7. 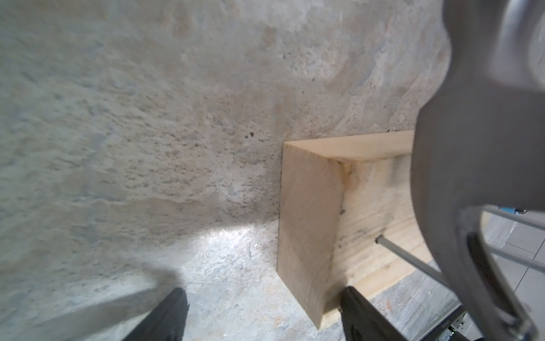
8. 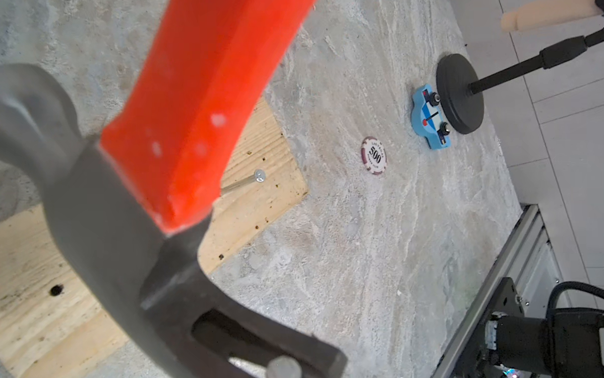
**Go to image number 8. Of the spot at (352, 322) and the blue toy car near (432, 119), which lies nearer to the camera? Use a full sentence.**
Between the spot at (352, 322) and the blue toy car near (432, 119), the lens is nearest to the spot at (352, 322).

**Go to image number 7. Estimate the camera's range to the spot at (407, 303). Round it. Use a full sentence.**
The range from the camera to the spot at (407, 303) is 0.27 m.

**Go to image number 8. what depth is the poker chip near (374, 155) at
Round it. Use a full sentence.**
Relative to the camera, the poker chip near (374, 155) sits at a depth of 0.38 m.

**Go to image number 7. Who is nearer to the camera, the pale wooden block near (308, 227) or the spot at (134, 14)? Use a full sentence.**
For the pale wooden block near (308, 227) versus the spot at (134, 14), closer to the camera is the spot at (134, 14).

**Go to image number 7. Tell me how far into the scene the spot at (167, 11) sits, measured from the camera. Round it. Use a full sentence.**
The estimated depth of the spot at (167, 11) from the camera is 0.06 m.

